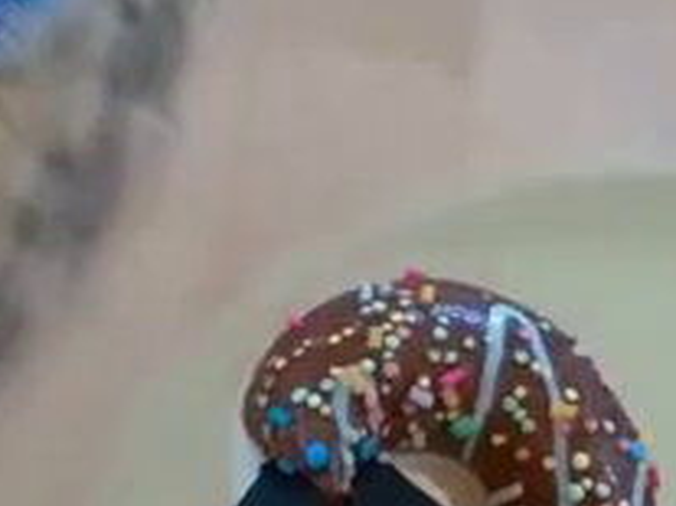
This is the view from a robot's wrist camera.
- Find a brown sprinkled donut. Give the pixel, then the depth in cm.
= (455, 429), 11.0 centimeters
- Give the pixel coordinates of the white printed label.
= Not in this picture
